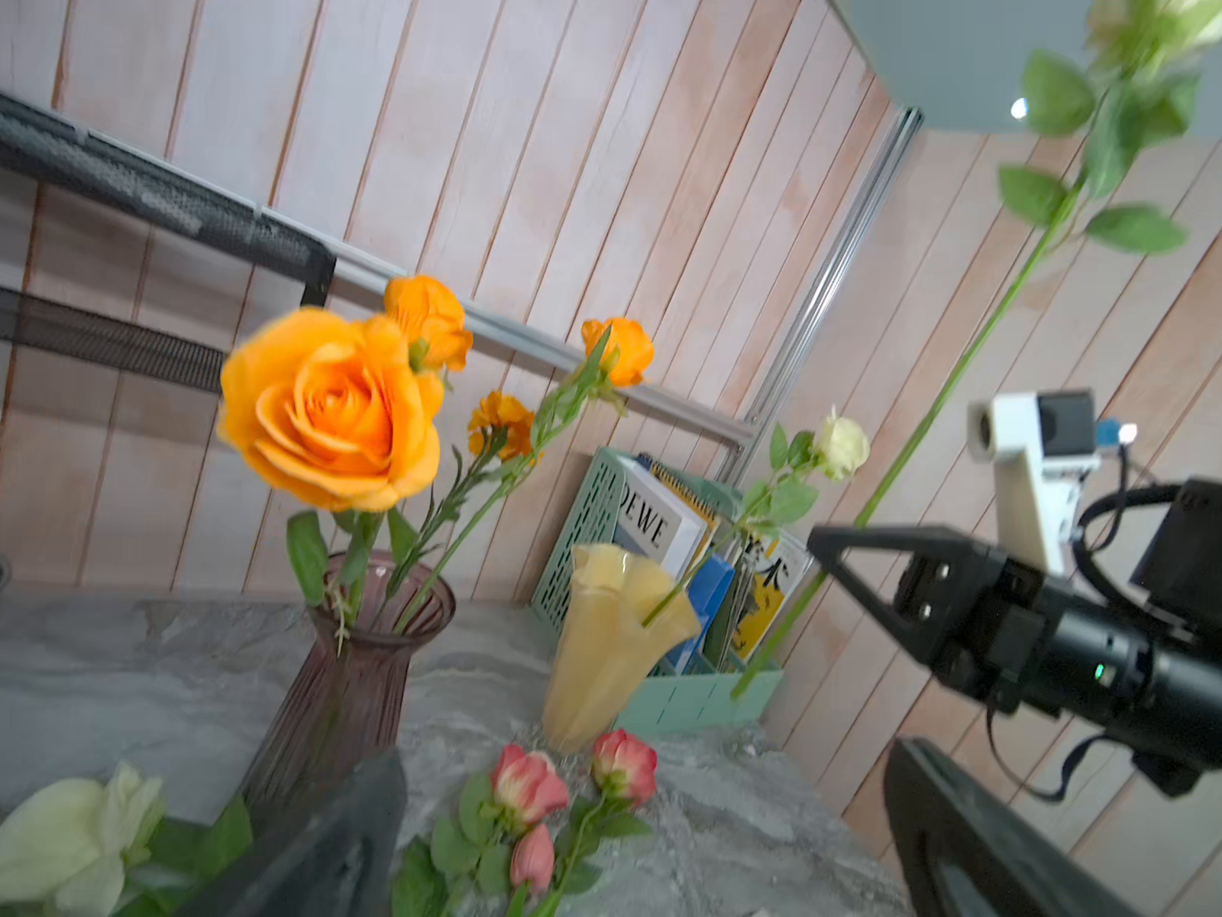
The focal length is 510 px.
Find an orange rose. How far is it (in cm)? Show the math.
Position in the image: (328, 406)
Edges: (324, 508), (337, 315)
Apparent size = sqrt((337 - 324)**2 + (508 - 315)**2) = 193 px
Actual size ~ 7.0 cm
Depth = focal length * actual size / apparent size = 510 * 7.0 / 193 = 18.5 cm
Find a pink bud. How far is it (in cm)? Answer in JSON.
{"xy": [531, 791], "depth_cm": 46.4}
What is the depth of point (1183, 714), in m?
0.226
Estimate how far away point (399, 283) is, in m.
0.377
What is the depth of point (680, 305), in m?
0.800
